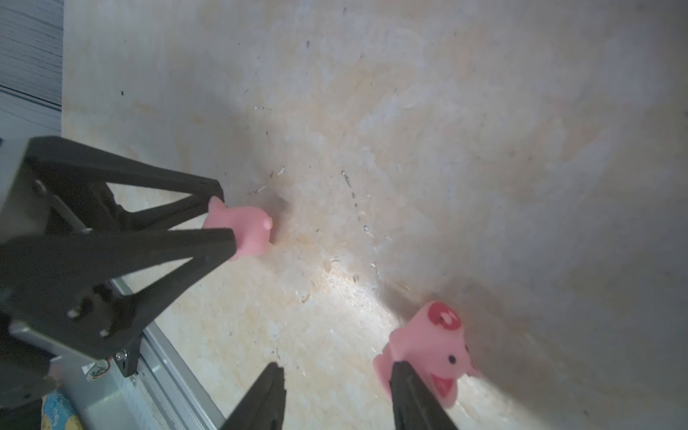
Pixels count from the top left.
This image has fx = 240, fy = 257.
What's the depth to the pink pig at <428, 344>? 9.7 cm
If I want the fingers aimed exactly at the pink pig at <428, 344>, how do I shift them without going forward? right: 3.1 cm; up: 0.5 cm
